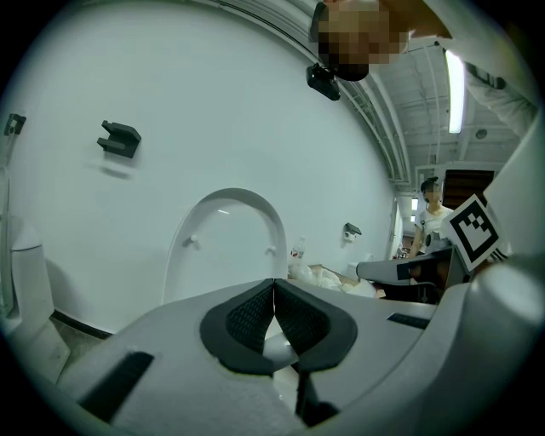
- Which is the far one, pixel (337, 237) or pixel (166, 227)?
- Pixel (337, 237) is farther.
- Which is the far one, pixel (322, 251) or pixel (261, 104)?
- Pixel (322, 251) is farther.
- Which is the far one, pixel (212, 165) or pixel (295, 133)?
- Pixel (295, 133) is farther.
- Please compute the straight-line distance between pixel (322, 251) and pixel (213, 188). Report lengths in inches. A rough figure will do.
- It comes to 35 inches.
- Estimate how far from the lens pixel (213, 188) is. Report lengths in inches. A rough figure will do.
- Approximately 21 inches.
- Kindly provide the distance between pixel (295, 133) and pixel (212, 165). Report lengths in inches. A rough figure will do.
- Straight line: 22 inches.
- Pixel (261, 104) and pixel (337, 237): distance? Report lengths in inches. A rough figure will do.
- Roughly 46 inches in a straight line.
